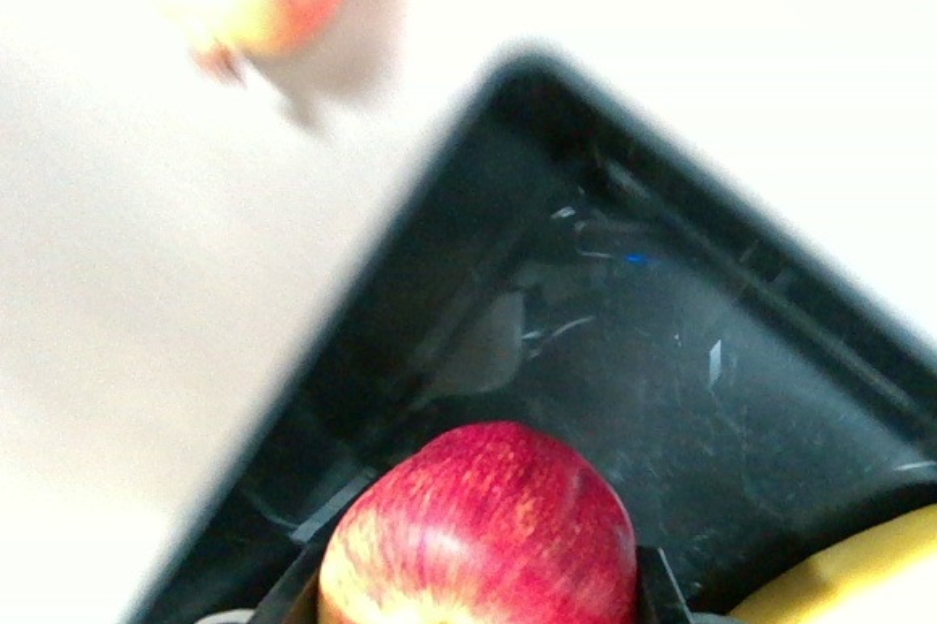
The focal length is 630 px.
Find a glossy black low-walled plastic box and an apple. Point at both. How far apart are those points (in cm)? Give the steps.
Glossy black low-walled plastic box: pixel (569, 282), depth ≈ 24.0 cm
Apple: pixel (475, 602), depth ≈ 11.3 cm
Difference across the image ≈ 7.7 cm
Depth difference = 24.0 - 11.3 = 12.7 cm
Straight-line distance = √(difference across the image² + depth difference²) = √(7.7² + 12.7²) = 14.9 cm
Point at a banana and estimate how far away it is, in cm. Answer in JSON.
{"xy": [931, 574], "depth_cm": 20.1}
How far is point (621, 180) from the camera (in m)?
0.230
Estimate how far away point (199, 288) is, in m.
0.277
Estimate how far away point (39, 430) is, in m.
0.313
